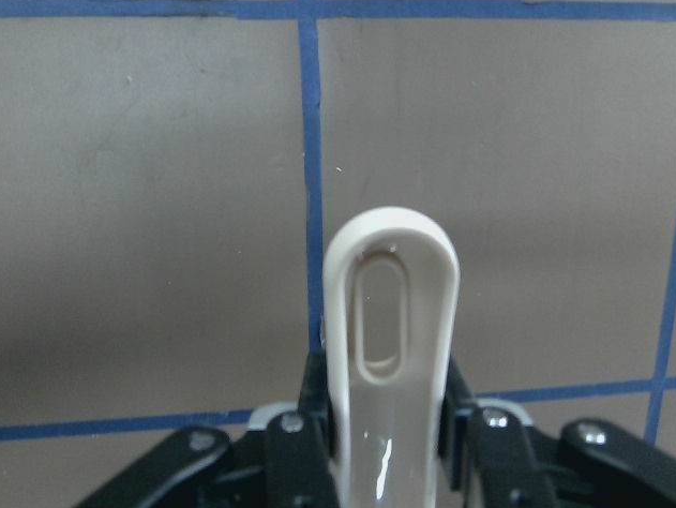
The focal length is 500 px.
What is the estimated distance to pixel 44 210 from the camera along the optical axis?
28.1 cm

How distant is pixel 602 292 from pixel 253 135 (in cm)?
24.1

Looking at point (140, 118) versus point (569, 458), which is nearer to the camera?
point (569, 458)

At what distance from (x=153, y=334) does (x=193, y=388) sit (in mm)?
42

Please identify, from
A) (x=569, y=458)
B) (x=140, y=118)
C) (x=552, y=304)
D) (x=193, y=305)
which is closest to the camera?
(x=569, y=458)

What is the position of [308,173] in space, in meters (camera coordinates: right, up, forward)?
(-0.017, 0.047, 0.289)

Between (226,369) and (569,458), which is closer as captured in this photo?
(569,458)

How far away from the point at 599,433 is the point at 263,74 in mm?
240

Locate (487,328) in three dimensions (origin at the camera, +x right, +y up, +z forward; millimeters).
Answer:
(97, -48, 321)

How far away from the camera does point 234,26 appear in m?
0.268

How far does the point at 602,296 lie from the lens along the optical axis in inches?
12.73

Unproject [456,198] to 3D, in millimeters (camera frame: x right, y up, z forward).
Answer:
(72, 33, 301)

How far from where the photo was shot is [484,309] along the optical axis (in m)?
0.318

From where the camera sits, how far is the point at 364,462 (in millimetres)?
161

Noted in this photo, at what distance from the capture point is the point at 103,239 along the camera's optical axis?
28.8 cm

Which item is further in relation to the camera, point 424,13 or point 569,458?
point 424,13

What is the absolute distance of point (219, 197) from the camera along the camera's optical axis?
288mm

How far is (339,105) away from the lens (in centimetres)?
28.2

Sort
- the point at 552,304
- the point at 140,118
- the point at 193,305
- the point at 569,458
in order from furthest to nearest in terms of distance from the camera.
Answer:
the point at 552,304, the point at 193,305, the point at 140,118, the point at 569,458

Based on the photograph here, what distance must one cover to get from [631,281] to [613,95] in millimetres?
119

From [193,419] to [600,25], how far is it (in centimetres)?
34.0

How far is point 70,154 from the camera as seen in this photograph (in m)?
0.276

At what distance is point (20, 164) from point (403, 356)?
0.801 ft
